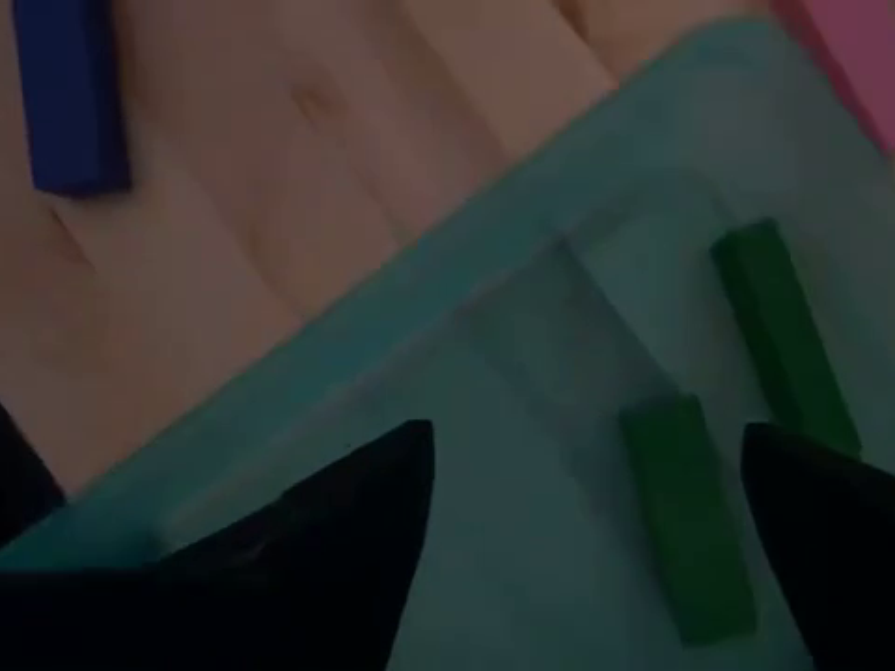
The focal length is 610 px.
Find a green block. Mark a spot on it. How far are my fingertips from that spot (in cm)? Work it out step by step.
Where the fingertips would meet: at (591, 441), depth ≈ 10.9 cm
Green block: at (668, 440), depth ≈ 18.5 cm
Forward = object depth - fingertip depth = 18.5 - 10.9 = 7.6 cm
Right of the fingertips ≈ 3.1 cm
Down from the fingertips ≈ 1.3 cm
Straight-line distance = √(forward² + right² + down²) = √(7.6² + 3.1² + 1.3²) = 8.3 cm
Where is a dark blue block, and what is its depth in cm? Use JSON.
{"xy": [84, 170], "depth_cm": 19.8}
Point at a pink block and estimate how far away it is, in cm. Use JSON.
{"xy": [851, 30], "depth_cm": 18.5}
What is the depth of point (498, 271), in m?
0.202
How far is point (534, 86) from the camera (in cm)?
20.3
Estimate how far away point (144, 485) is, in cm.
20.9
